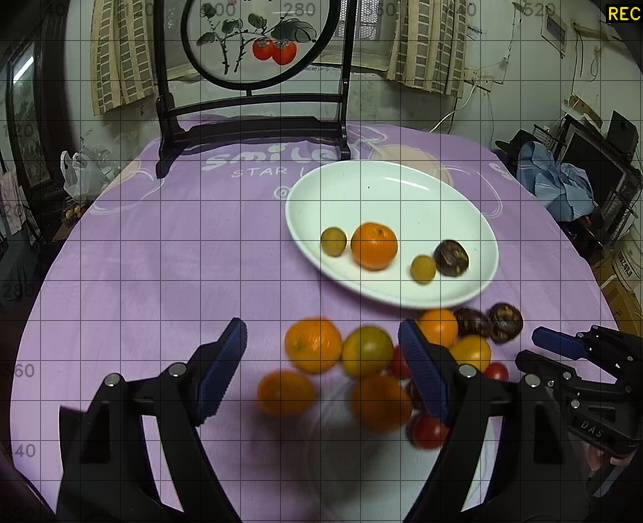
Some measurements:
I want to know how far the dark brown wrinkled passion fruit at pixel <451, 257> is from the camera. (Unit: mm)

The dark brown wrinkled passion fruit at pixel <451, 257> sits 231 millimetres from the camera.

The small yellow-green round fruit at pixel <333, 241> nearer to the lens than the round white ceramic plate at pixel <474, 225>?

Yes

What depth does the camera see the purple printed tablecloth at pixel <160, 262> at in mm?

The purple printed tablecloth at pixel <160, 262> is at a depth of 233 millimetres.

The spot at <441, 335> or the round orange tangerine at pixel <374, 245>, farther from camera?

Looking at the spot at <441, 335> and the round orange tangerine at pixel <374, 245>, the one further back is the round orange tangerine at pixel <374, 245>.

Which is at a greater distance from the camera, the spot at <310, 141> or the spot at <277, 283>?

Seen from the camera, of the spot at <310, 141> and the spot at <277, 283> the further one is the spot at <310, 141>.

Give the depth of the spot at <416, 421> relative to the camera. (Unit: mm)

The depth of the spot at <416, 421> is 140 millimetres.

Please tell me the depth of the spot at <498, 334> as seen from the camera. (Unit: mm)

The distance from the camera to the spot at <498, 334> comes out to 187 millimetres.

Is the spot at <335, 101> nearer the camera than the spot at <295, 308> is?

No

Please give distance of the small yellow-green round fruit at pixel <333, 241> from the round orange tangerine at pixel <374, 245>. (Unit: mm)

Going straight from the small yellow-green round fruit at pixel <333, 241> to the round orange tangerine at pixel <374, 245> covers 39 millimetres.

